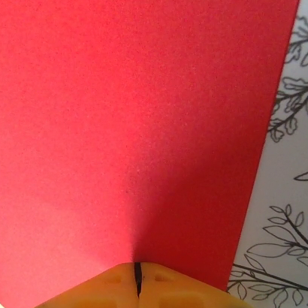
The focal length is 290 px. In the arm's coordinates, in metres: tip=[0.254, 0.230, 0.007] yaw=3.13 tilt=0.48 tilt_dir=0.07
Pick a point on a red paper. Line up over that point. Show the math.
Red paper: at (111, 136)
Where the gripper would land: (139, 277)
Offset right in the picture ≈ -0.006 m
Offset up in the picture ≈ 0.047 m
Picture right, in the arm's axes = (cos(yaw), sin(yaw)) = (cos(3.13), sin(3.13)) = (-1.000, 0.012)
Picture up, in the arm's axes = (-sin(yaw), cos(yaw)) = (-0.012, -1.000)
Move = offset right × picture right + offset up × picture up = -0.006 × (-1.000, 0.012) + 0.047 × (-0.012, -1.000) = (0.005, -0.047) m
Target = tip + move = (0.254, 0.230) + (0.005, -0.047) = (0.259, 0.183) m
Length of the move = √(0.005² + (-0.047)²) = 0.047 m
Lined up to begin with (within 0.02 m)? 0.047 ≥ 0.02, so no
